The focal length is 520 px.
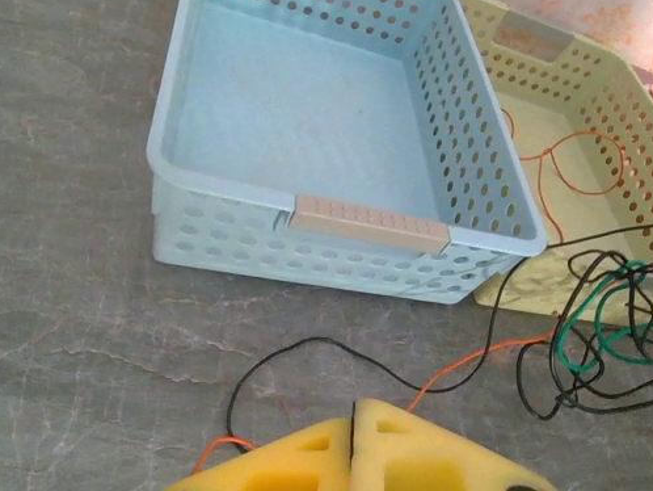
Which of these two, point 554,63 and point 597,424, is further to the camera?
point 554,63

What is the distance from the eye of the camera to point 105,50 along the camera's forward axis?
364 millimetres

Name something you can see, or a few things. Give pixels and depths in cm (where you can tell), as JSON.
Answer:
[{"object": "black strand", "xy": [316, 339]}, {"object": "table", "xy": [64, 318], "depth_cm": 24.9}, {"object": "orange strand", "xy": [462, 361]}]

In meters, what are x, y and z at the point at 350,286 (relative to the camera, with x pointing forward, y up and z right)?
(0.308, -0.025, 0.015)

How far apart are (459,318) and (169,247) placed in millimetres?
188

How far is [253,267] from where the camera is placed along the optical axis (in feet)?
0.93

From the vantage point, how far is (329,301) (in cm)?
30.9

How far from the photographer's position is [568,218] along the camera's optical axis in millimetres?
445

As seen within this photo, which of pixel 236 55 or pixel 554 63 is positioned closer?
pixel 236 55

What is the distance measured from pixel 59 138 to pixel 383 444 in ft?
0.98

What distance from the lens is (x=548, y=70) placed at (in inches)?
20.16

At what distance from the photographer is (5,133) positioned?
297 millimetres

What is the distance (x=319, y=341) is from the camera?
0.29 meters

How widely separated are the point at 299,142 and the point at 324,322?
0.14m

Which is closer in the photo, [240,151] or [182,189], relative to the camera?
[182,189]

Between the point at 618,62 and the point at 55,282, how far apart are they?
1.745ft

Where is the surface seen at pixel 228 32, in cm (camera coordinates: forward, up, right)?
(42.2, 17.4, -8.0)

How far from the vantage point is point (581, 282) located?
1.041 ft
